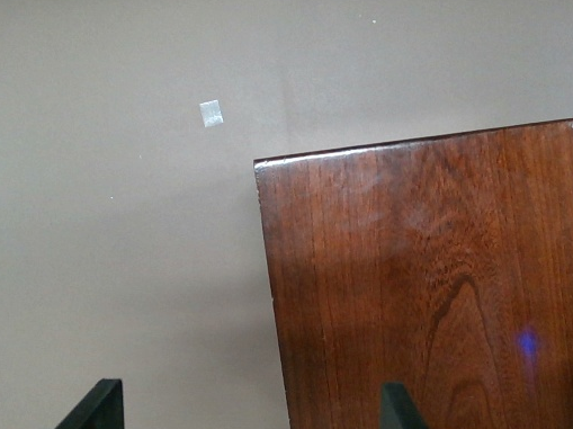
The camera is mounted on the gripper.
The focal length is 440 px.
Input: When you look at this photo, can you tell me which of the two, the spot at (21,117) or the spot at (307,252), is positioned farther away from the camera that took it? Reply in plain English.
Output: I think the spot at (21,117).
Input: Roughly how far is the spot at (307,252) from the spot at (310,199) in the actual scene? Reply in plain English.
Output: 0.042 m
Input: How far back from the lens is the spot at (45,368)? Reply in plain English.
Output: About 0.563 m from the camera.
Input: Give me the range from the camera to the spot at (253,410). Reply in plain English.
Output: The camera is 0.569 m from the spot at (253,410).
